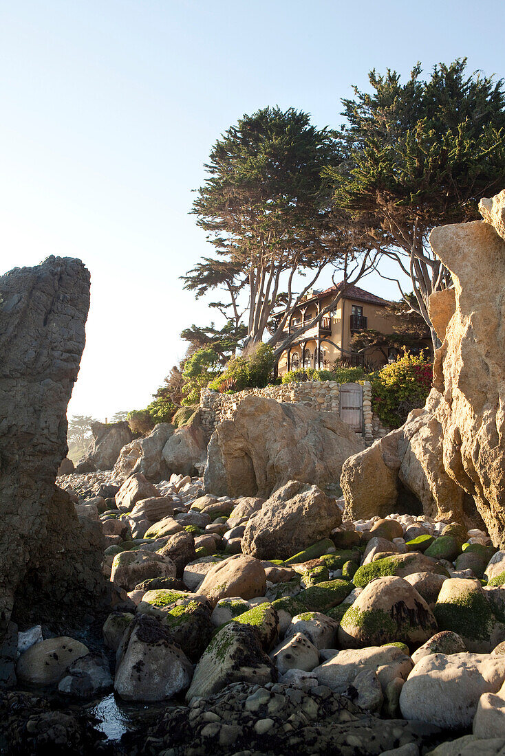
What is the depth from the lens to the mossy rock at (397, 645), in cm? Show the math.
Edges: (381, 645), (409, 656)
Actual size across the view ≈ 28.0 cm
Size in pixels = sqrt((409 - 381)^2 + (656 - 645)^2) = 30 px
Focal length ≈ 540 px
Distance from the camera = focal length * actual size / size in pixels = 540 * 28.0 / 30 = 504.0 cm
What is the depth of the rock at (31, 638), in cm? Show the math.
Edges: (40, 625), (18, 655)
Actual size across the view ≈ 39.7 cm
Size in pixels = sqrt((40 - 18)^2 + (655 - 625)^2) = 37 px
Distance from the camera = focal length * actual size / size in pixels = 540 * 39.7 / 37 = 579.4 cm
